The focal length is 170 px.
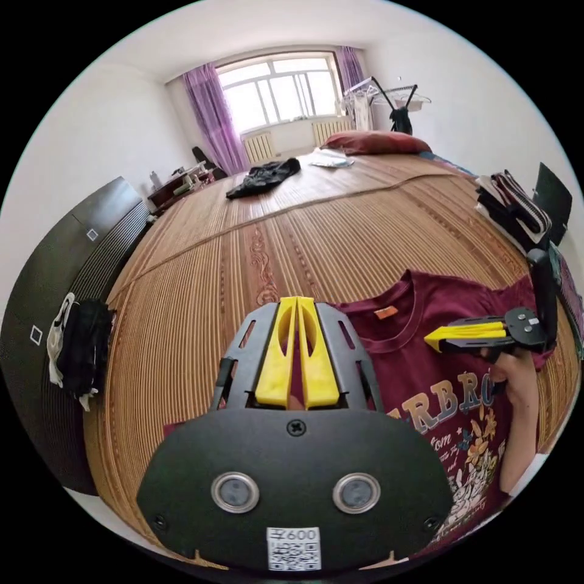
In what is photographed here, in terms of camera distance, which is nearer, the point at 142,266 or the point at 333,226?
the point at 333,226

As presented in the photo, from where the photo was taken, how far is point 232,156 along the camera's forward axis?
2.689m

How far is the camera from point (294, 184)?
745mm

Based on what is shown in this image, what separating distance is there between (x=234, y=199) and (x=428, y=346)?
1.009 meters

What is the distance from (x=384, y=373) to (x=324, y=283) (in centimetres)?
21.6

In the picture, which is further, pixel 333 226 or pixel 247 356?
pixel 333 226

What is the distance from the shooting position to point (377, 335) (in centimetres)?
28.4

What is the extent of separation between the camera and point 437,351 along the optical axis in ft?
0.776

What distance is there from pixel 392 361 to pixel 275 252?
380mm

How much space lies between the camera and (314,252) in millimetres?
427

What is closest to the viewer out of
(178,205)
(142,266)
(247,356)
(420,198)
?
(247,356)

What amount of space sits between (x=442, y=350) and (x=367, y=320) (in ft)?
0.490

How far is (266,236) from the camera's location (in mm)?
513

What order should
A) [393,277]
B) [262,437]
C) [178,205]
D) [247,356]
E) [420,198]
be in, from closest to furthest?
[262,437] → [247,356] → [393,277] → [420,198] → [178,205]

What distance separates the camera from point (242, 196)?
0.800 m

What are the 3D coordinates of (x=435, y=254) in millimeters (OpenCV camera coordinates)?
(369, -109, 348)

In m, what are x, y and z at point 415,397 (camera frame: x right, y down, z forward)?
(0.201, 0.167, 0.210)

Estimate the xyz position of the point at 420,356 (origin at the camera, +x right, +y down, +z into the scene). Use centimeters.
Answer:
(22.3, 10.6, 24.4)

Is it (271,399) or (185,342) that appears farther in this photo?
(185,342)

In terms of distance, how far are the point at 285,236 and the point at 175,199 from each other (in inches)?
69.73

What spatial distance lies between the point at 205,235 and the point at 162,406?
0.616 m

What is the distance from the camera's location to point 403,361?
9.81 inches

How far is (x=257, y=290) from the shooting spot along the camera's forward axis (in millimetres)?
397
